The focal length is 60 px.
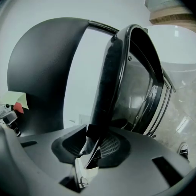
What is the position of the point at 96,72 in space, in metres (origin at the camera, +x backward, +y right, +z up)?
(-0.629, -0.016, 0.287)

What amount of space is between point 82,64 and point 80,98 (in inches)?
16.68

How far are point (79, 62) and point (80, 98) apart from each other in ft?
1.440

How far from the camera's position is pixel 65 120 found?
84.3 centimetres

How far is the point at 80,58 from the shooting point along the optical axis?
0.508m

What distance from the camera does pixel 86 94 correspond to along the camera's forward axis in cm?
73.1

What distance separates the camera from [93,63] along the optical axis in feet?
1.864

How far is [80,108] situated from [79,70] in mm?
522

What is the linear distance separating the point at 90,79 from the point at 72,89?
0.805ft

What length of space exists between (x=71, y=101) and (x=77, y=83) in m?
0.259

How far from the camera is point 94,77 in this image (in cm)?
65.1

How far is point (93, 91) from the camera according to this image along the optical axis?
72.7 centimetres

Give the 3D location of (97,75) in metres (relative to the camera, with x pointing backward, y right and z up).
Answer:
(-0.646, -0.008, 0.261)

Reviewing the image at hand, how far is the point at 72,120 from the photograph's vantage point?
0.881 meters

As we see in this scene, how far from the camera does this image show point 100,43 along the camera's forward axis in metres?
0.477

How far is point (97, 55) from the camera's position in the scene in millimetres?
539

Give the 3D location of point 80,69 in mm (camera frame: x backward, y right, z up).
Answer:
(-565, -179, 309)
